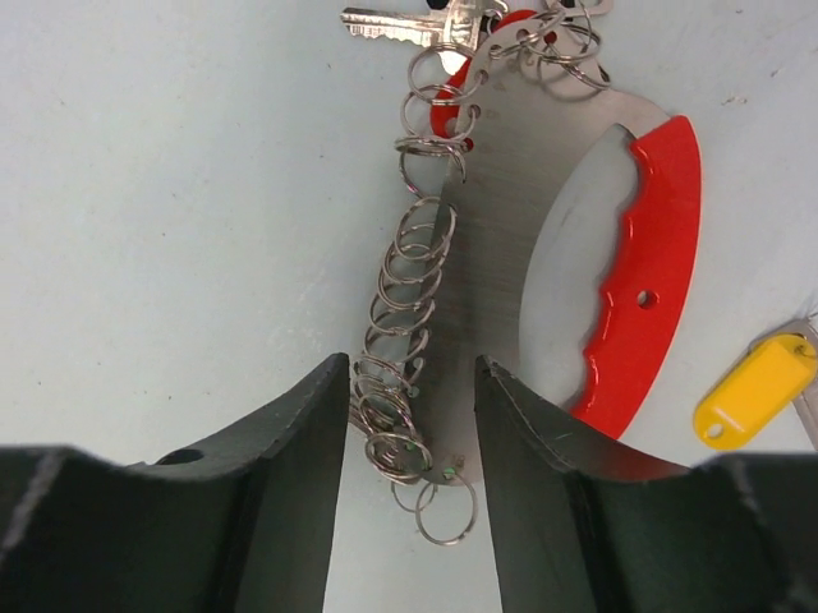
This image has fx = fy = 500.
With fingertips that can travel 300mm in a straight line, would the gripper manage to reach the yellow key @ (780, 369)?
yep
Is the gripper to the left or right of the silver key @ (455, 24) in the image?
left
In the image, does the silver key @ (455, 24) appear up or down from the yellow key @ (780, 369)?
up
